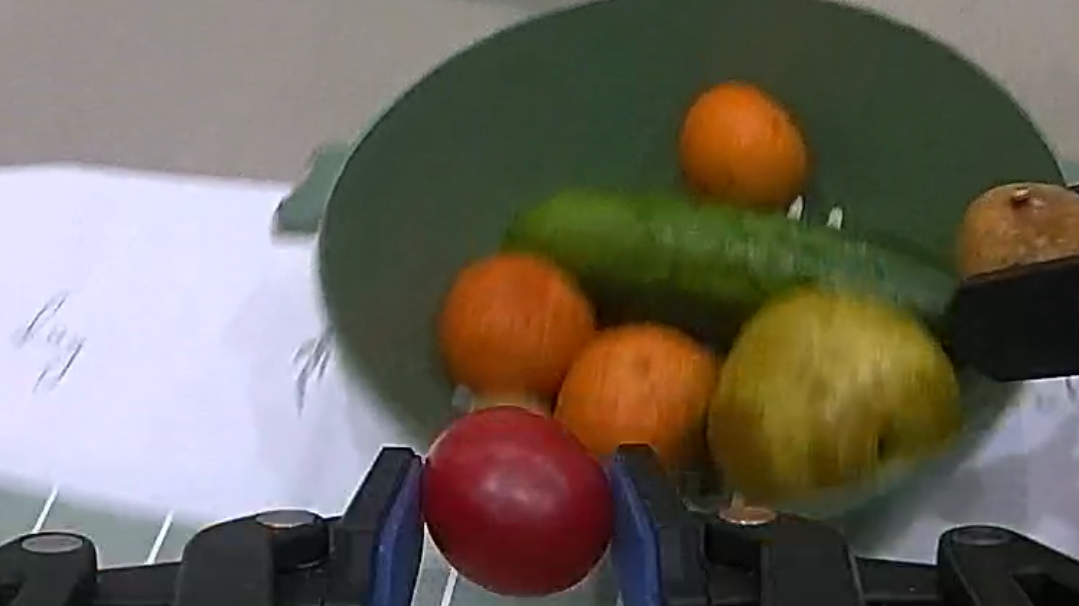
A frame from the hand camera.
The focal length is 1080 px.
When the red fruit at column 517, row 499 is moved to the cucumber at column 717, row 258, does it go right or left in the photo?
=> right
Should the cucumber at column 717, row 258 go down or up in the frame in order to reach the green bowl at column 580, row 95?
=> up
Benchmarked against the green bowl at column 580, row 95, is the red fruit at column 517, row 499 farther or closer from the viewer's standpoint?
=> closer
